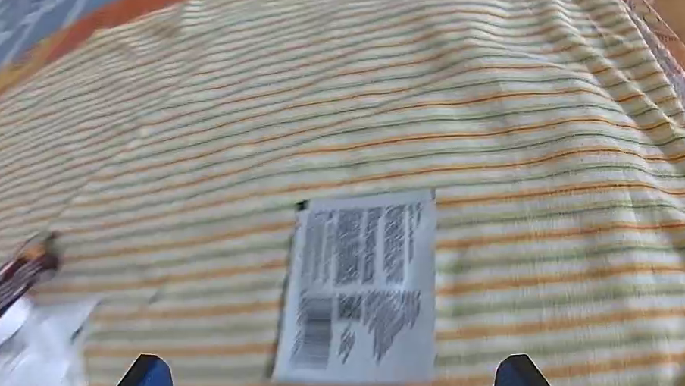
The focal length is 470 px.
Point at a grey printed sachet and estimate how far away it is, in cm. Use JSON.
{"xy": [360, 290], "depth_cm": 17.6}
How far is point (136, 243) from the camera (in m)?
0.22
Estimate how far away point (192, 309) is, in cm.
19.1
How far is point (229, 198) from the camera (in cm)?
21.5
